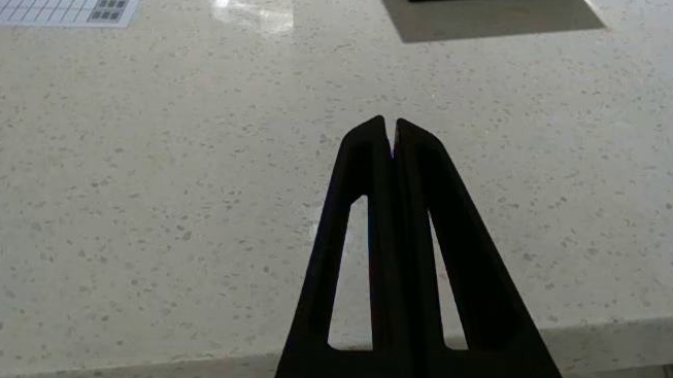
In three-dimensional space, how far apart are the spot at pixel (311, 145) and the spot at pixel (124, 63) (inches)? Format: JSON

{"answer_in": 5.6}

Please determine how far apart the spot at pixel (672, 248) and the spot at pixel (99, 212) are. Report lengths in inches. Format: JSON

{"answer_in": 10.9}

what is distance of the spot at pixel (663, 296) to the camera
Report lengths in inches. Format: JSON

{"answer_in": 11.8}

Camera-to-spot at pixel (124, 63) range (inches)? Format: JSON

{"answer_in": 16.4}

